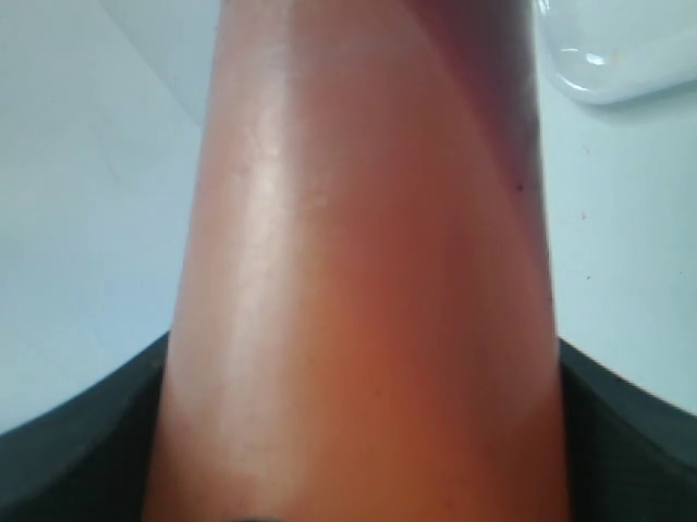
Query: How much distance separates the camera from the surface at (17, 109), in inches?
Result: Roughly 16.2in from the viewpoint.
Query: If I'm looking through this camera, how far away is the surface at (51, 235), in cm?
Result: Estimated at 41.8cm.
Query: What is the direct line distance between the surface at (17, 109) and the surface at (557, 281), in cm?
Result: Straight line: 40.2cm.
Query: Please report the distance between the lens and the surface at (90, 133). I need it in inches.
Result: Roughly 17.2in.
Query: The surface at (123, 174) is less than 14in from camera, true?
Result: nope
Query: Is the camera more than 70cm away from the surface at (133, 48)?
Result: nope
